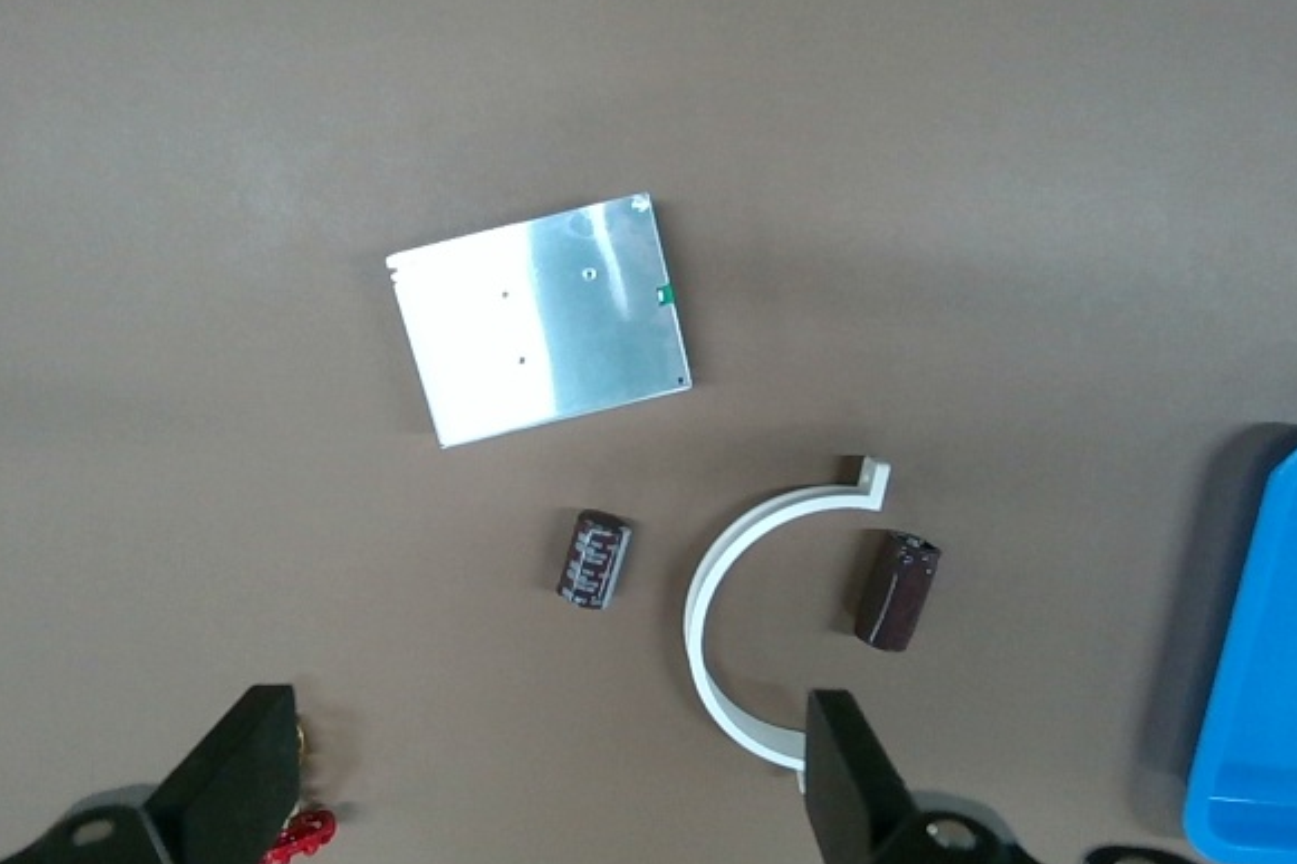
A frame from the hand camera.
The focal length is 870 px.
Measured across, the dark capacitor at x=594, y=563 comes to 3.0 centimeters.
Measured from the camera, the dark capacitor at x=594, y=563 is 46.0 centimeters away.
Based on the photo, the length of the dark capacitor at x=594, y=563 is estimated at 5.2 centimeters.
